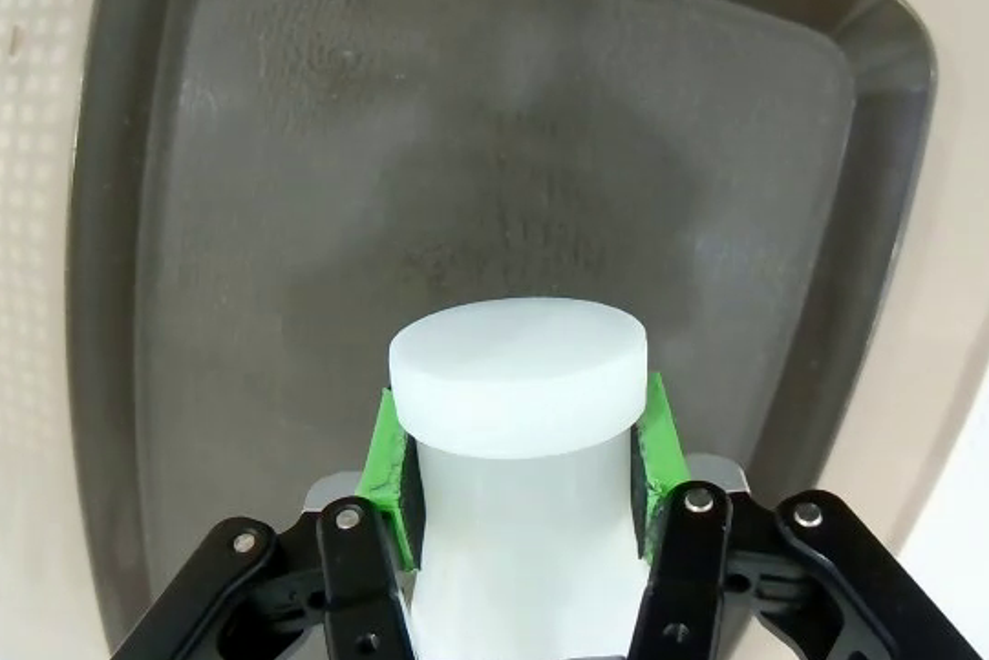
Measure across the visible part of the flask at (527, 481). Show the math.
Physical span ≈ 4.1 cm
Edges: (422, 483), (628, 481)
Apparent span = √((628 − 422)² + (483 − 481)²) = 206 px
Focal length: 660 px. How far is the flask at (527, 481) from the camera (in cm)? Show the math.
Distance = focal length × physical span / apparent span = 660 × 4.1 / 206 = 13.1 cm
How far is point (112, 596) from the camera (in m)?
0.237
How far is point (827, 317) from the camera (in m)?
0.224
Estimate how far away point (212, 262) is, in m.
0.226
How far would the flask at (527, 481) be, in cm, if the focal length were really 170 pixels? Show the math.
Distance = focal length × physical span / apparent span = 170 × 4.1 / 206 = 3.4 cm
